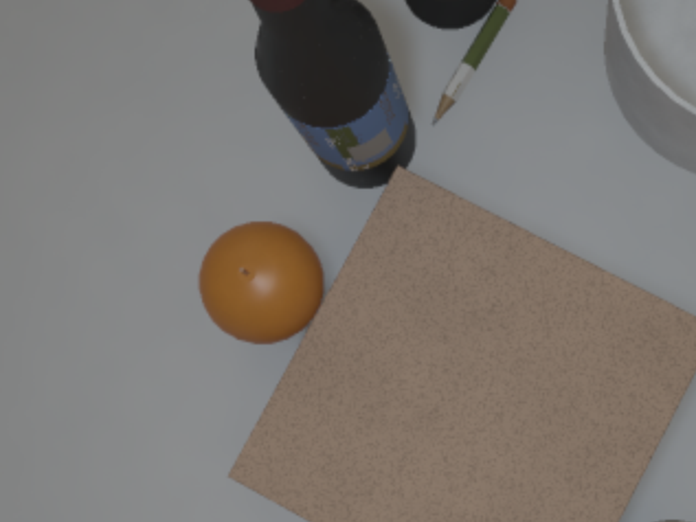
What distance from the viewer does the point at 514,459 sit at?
549 millimetres

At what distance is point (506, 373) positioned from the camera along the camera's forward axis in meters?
0.558

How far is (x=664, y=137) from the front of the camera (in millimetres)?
567

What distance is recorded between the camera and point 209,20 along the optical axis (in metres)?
0.665

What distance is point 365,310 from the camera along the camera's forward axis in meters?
0.579

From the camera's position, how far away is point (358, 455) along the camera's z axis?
56.5cm
